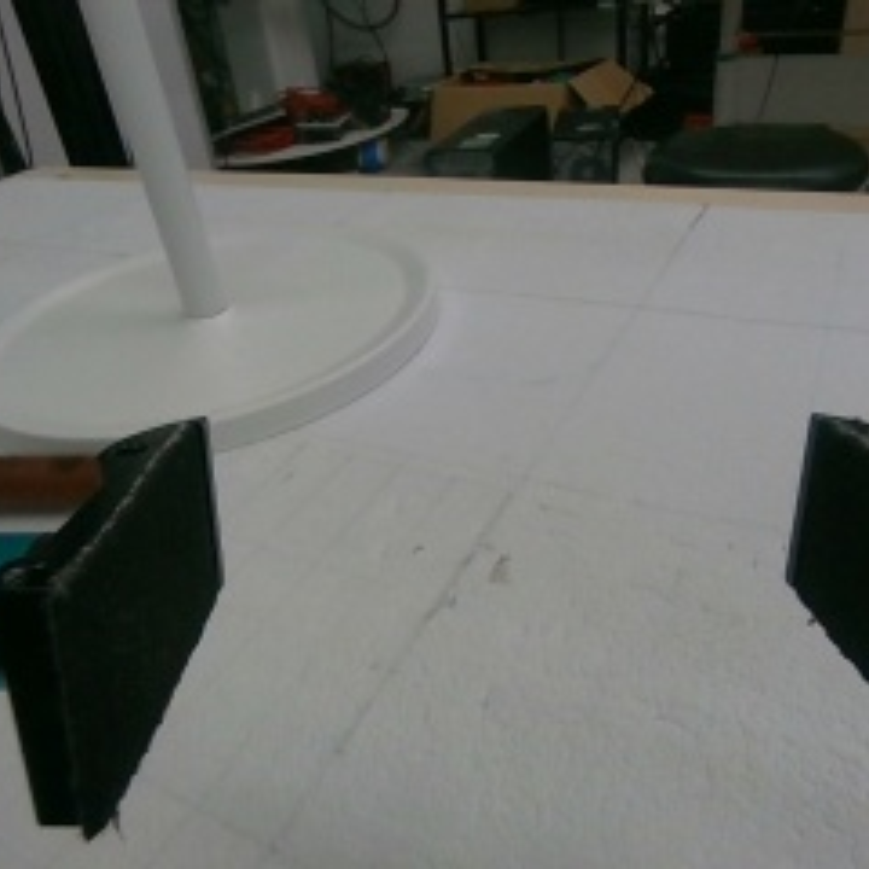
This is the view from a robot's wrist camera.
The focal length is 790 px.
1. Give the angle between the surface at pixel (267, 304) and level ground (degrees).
1°
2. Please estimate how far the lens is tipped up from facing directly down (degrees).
56°
